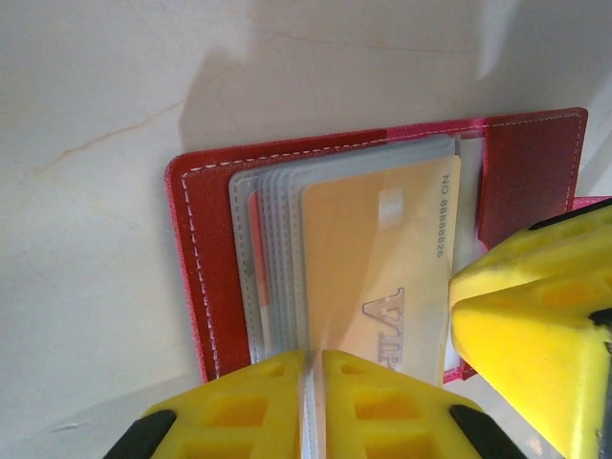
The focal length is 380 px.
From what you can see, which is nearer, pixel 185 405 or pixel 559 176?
pixel 185 405

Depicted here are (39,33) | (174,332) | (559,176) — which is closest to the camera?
(39,33)

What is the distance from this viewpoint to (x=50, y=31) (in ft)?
0.201

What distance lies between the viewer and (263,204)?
8.1 cm

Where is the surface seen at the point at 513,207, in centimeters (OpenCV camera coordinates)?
(7.6, -0.8, 13.8)

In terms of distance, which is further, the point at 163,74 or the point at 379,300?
the point at 379,300

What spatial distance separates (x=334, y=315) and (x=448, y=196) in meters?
0.048

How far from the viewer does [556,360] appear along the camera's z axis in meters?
0.078

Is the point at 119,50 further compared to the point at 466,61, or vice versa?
the point at 466,61

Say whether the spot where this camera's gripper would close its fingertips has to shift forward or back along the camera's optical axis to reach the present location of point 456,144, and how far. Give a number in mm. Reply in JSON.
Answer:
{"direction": "forward", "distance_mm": 20}

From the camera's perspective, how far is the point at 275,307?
0.089m

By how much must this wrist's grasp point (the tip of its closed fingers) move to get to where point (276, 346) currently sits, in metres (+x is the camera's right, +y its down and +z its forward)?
(-0.009, -0.006, 0.000)

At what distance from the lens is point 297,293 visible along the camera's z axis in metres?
0.088

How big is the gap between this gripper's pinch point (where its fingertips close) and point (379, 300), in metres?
0.026

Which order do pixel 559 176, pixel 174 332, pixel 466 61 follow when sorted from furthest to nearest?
pixel 559 176
pixel 466 61
pixel 174 332

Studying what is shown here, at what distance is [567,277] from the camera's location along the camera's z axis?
0.086m

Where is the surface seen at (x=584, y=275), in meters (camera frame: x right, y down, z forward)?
(0.063, 0.011, 0.084)

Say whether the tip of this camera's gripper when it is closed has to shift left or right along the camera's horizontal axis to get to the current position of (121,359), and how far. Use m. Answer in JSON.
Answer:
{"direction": "left", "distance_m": 0.042}

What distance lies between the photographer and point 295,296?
88 millimetres

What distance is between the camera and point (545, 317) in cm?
7.8

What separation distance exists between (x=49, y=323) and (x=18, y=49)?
49 millimetres

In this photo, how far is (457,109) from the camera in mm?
119

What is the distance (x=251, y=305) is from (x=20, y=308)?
4.5 centimetres

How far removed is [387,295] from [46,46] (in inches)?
3.64

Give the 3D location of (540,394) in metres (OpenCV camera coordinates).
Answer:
(0.052, 0.037, 0.083)

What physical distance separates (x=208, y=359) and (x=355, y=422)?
4.2 centimetres
